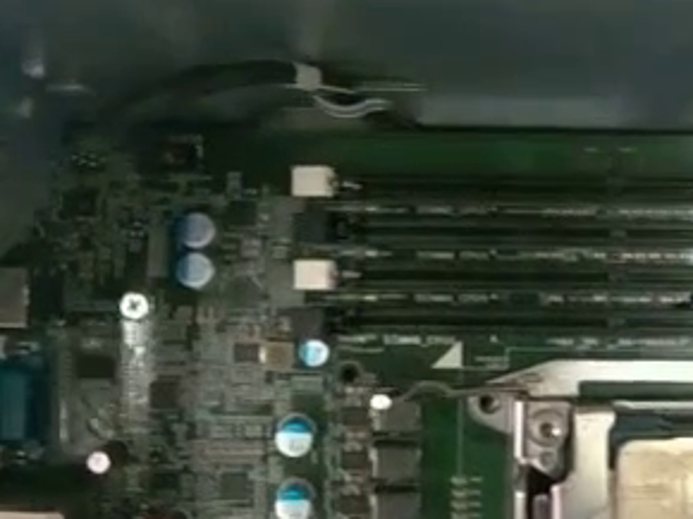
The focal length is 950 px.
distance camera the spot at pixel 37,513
around 19.2cm
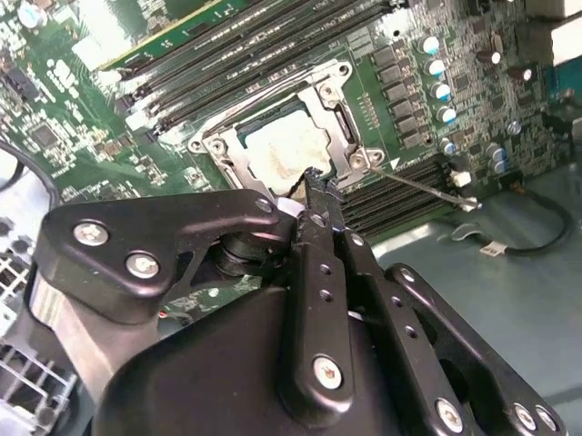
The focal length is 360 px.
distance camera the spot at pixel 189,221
around 8.8cm
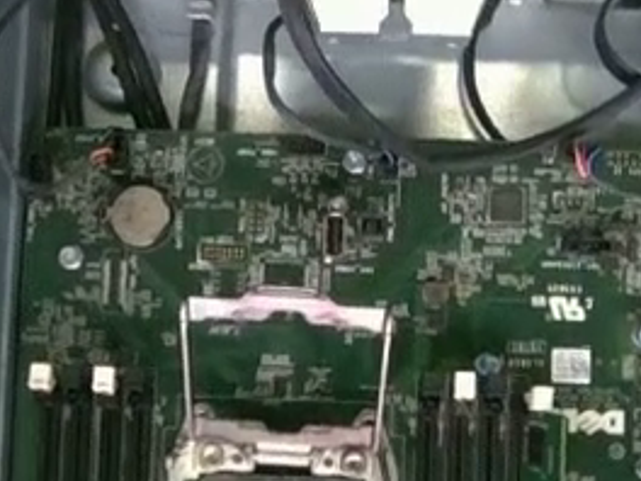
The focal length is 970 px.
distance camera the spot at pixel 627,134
around 33.7cm
